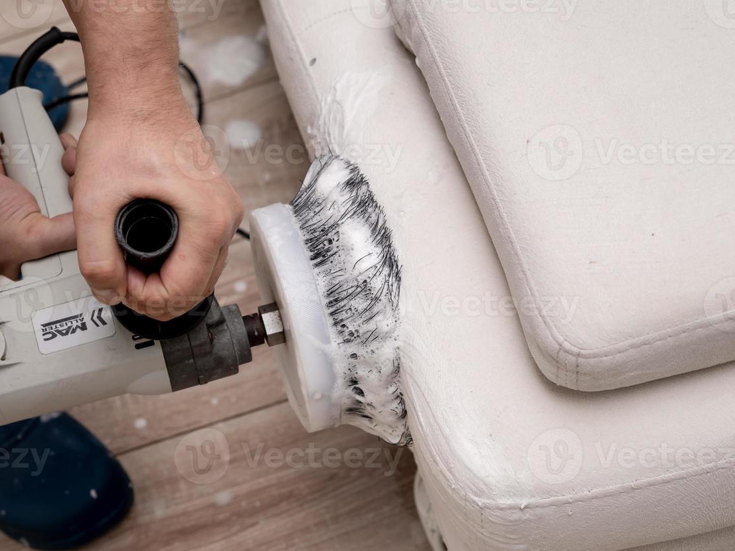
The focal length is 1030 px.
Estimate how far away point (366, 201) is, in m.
0.649
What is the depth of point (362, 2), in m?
0.697
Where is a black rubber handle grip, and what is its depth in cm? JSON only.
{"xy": [147, 233], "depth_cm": 57.0}
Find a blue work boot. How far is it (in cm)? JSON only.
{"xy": [33, 476], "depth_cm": 85.6}
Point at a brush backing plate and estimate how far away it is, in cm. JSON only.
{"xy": [295, 315], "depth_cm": 64.7}
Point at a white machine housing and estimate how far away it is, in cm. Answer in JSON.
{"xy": [36, 309], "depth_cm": 63.8}
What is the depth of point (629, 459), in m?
0.568
